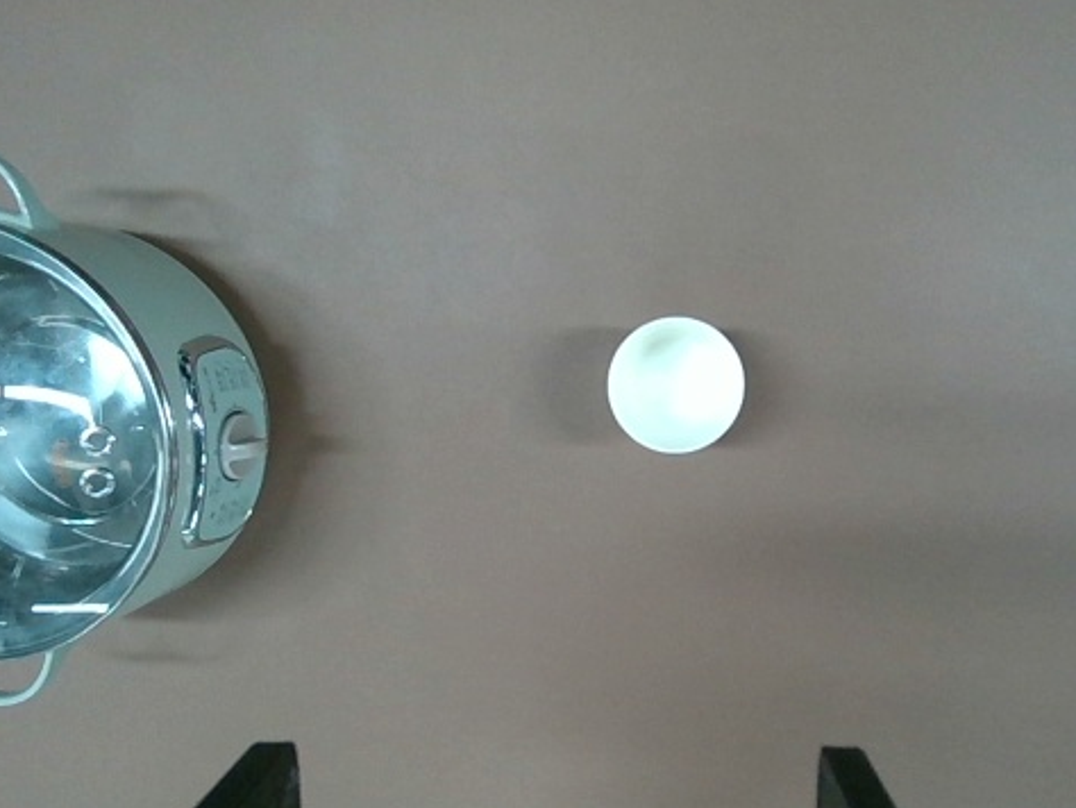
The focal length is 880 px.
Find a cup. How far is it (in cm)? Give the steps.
Location: (675, 382)
Edges: (676, 316), (676, 452)
Span in pixels = 452 - 316 = 136 px
True span ≈ 7.8 cm
Depth = focal length × true span / span in pixels = 880 × 7.8 / 136 = 50.5 cm
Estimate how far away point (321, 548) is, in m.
0.608
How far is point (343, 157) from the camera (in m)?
0.564
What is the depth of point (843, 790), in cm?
13.1
